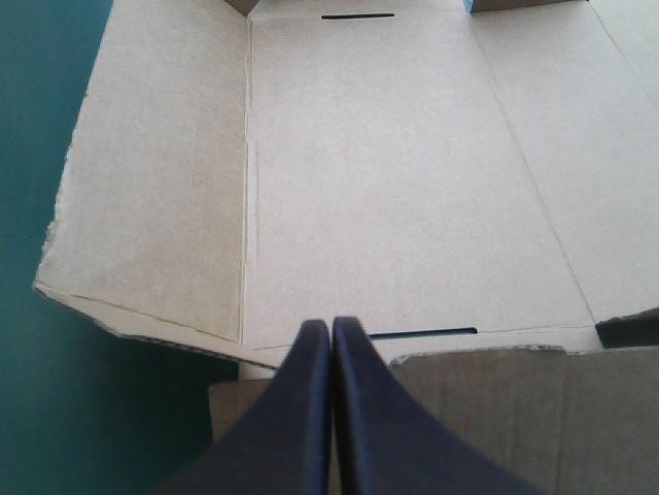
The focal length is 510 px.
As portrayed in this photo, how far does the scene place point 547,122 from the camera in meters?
0.350

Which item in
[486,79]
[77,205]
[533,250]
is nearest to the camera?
[77,205]

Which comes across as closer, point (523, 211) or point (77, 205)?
point (77, 205)

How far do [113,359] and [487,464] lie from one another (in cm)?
23.2

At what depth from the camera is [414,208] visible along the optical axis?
1.012ft

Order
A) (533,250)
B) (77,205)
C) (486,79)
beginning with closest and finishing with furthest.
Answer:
(77,205), (533,250), (486,79)

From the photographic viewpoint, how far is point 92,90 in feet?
0.852

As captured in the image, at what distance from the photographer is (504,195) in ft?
1.028

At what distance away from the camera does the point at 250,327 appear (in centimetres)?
26.3

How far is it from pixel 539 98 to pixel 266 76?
0.197 meters

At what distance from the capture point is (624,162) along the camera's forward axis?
32.9cm

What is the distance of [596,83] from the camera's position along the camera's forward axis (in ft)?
1.223

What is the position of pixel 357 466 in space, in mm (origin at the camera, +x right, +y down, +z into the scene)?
(4, 30, 64)

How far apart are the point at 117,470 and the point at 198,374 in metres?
0.051

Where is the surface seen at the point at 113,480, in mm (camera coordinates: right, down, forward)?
(-92, 112, 223)

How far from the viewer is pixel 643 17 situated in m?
0.419

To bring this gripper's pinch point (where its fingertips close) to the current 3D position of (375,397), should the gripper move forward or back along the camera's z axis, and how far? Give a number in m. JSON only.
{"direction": "back", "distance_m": 0.038}

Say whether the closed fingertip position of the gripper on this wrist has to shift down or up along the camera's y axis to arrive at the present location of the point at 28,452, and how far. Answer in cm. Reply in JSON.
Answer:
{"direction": "down", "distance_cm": 7.1}

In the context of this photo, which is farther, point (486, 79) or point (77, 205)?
point (486, 79)

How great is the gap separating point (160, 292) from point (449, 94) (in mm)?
246

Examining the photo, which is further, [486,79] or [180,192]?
[486,79]

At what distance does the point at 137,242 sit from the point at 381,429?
0.189 m

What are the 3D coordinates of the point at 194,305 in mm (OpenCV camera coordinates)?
(-64, 40, 247)

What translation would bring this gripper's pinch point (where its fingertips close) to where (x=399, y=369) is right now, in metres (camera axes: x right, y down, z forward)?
(0.022, 0.015, 0.042)

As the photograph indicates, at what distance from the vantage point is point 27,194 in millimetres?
316

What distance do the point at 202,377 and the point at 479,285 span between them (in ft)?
0.498

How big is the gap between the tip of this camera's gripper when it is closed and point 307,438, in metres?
0.050
